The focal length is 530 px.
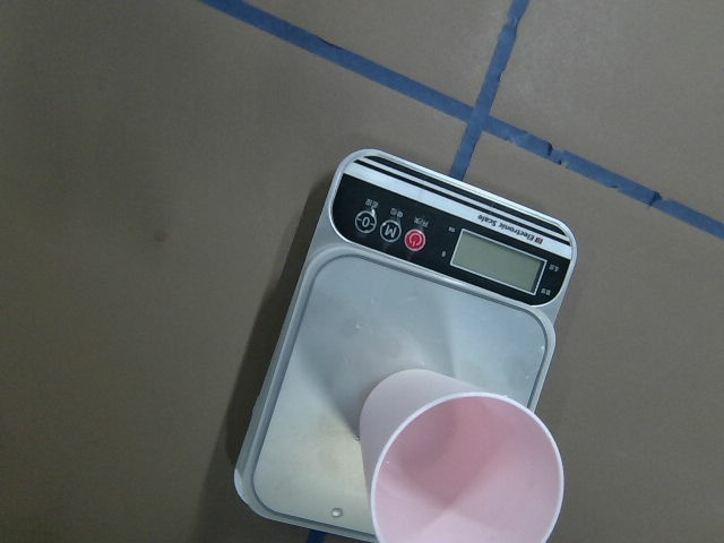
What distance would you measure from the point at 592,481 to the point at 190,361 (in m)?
0.266

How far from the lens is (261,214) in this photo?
0.299 m

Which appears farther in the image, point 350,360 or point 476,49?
point 476,49

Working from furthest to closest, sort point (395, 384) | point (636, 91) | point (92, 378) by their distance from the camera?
point (636, 91), point (92, 378), point (395, 384)

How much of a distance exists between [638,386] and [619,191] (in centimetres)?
12.7

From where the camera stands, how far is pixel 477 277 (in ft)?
0.986

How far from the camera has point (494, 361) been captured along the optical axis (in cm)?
29.5

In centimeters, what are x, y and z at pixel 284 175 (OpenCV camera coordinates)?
(-4.4, -5.6, 29.9)

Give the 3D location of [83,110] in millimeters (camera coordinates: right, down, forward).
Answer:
(-149, -88, 281)

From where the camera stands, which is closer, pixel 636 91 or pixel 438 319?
pixel 438 319

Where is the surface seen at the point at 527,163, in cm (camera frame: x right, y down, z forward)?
(10.0, -6.7, 32.0)

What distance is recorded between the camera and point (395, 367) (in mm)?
289

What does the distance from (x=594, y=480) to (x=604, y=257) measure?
146 millimetres

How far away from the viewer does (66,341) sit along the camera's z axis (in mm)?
288

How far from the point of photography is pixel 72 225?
0.284m

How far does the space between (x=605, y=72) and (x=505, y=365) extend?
0.190 m

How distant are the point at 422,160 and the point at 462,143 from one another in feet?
0.086

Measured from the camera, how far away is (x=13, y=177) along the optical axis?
0.912ft

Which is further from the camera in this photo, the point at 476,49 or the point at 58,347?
the point at 476,49

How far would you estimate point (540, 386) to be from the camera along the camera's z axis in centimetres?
29.7

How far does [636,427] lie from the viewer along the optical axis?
0.345 m

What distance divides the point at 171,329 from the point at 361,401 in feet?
0.373

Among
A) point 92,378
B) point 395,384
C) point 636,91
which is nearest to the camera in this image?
point 395,384
